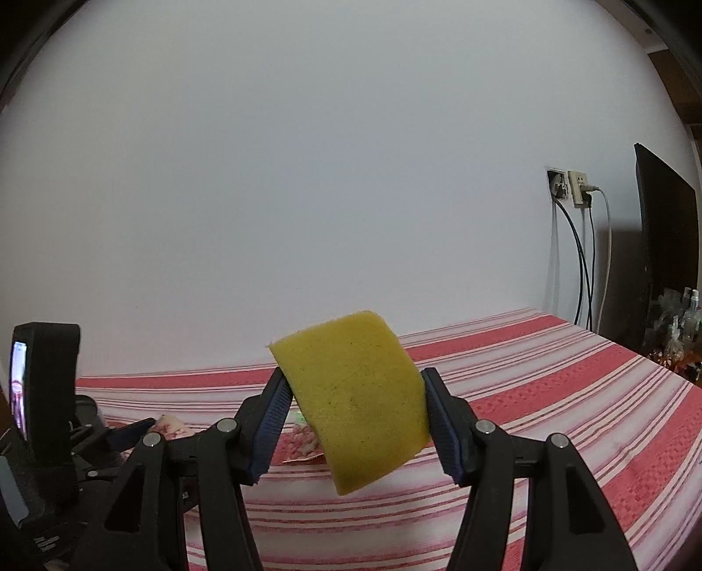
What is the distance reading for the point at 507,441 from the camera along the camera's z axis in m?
0.07

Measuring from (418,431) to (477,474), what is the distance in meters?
0.04

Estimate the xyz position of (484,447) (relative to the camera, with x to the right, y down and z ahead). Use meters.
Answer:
(0.039, 0.041, 0.067)

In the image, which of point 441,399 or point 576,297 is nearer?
point 441,399

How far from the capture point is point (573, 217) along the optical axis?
0.49 m

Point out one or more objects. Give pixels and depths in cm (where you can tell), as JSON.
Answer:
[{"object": "yellow sponge", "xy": [356, 395], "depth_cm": 10.2}, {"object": "dark monitor", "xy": [667, 246]}]

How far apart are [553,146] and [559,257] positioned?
28.0 cm

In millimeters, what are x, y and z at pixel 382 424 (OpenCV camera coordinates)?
(11, 44, 98)

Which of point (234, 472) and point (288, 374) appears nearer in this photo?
point (234, 472)

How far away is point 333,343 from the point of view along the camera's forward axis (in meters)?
0.11

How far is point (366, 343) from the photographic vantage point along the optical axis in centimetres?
11.5

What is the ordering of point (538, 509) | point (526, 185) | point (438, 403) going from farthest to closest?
1. point (526, 185)
2. point (438, 403)
3. point (538, 509)

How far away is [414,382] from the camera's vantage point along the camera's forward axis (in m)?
0.11

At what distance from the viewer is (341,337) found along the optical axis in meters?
0.12

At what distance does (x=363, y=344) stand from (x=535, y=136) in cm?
66.5

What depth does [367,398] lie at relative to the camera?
0.10m

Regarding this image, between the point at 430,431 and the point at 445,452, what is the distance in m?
0.02

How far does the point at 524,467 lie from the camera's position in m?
0.06
